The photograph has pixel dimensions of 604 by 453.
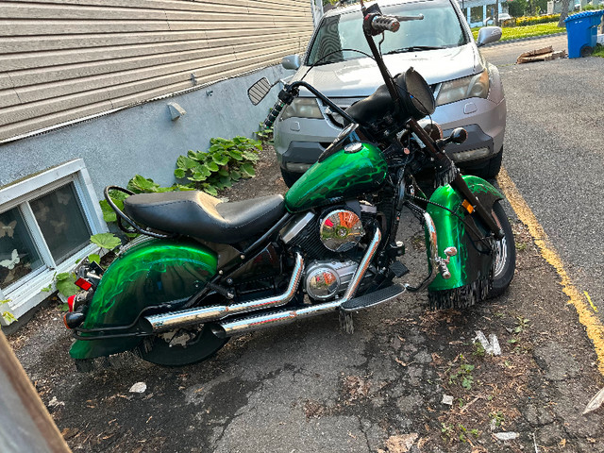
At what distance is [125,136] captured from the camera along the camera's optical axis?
526 cm

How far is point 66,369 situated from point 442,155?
2.90 meters

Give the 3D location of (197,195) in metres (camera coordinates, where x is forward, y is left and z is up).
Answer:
(2.74, 0.61, 0.18)

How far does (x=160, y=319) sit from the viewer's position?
267 centimetres

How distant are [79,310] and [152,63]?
4219 millimetres

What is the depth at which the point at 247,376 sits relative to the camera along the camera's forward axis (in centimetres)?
292

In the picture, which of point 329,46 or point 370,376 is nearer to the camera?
point 370,376

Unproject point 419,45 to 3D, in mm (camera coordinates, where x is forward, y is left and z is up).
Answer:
(5145, -1296, 1993)

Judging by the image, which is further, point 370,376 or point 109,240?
point 109,240

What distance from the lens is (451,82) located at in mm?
4355

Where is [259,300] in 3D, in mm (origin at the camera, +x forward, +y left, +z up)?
(2768, 255, -439)

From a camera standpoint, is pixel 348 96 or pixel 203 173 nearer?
pixel 348 96

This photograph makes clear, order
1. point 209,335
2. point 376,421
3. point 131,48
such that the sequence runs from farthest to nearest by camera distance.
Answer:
point 131,48, point 209,335, point 376,421

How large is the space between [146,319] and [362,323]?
142 cm

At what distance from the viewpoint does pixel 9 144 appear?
12.6 feet

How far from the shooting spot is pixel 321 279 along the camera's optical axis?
2.79 metres

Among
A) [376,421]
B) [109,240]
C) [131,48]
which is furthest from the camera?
[131,48]

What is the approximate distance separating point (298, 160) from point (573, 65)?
10.5 meters

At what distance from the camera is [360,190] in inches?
106

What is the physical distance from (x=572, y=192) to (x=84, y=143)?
4841 mm

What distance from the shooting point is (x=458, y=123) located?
427 cm

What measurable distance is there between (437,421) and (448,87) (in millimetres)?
3100

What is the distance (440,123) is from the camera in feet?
14.0
